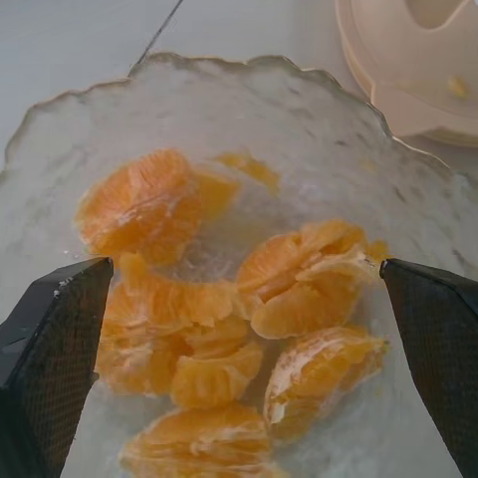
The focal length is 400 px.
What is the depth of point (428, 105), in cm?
15.3
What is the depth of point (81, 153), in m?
0.16
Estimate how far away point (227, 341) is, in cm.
15.6
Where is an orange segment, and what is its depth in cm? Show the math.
Pixel: (330, 360)
Edges: (265, 417), (365, 331)
Size in pixels = √((365 - 265)² + (417 - 331)²) = 132 px
Physical size ≈ 4.8 cm
Depth = focal length × physical size / size in pixels = 400 × 4.8 / 132 = 14.5 cm
